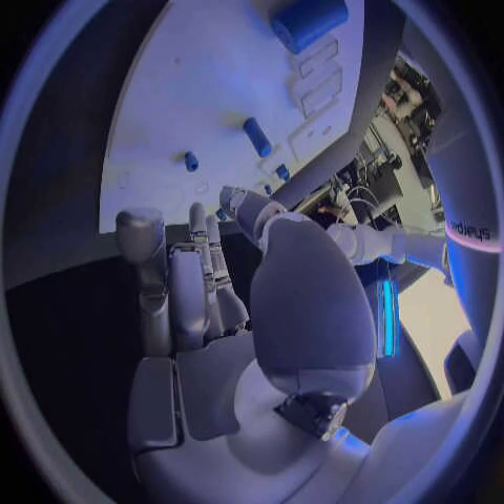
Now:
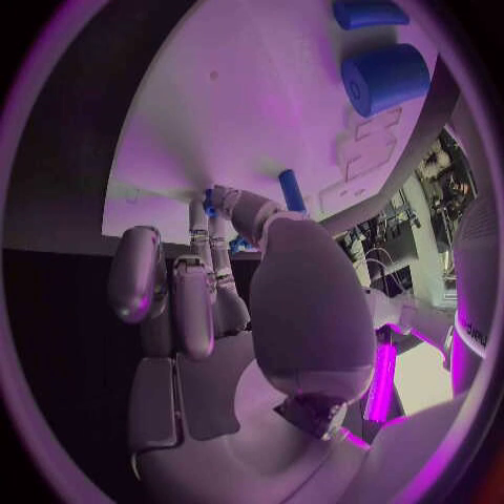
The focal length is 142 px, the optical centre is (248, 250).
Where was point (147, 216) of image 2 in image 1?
[139, 196]
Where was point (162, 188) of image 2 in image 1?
[149, 163]
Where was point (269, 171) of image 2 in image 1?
[234, 123]
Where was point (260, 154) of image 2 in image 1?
[225, 112]
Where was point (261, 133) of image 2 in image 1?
[222, 94]
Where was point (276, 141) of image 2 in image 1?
[235, 97]
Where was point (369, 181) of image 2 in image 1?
[332, 117]
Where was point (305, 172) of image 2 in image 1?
[267, 120]
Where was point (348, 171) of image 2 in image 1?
[304, 108]
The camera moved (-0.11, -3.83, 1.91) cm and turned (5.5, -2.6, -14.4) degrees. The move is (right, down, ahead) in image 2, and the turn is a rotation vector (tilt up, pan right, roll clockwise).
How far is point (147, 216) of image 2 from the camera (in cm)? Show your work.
Match in image 1: (139, 196)
Lens distortion: too large to triangulate
Estimated depth ≈ 13.0 cm
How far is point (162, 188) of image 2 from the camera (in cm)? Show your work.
Match in image 1: (149, 163)
Lens distortion: too large to triangulate
Estimated depth ≈ 10.6 cm
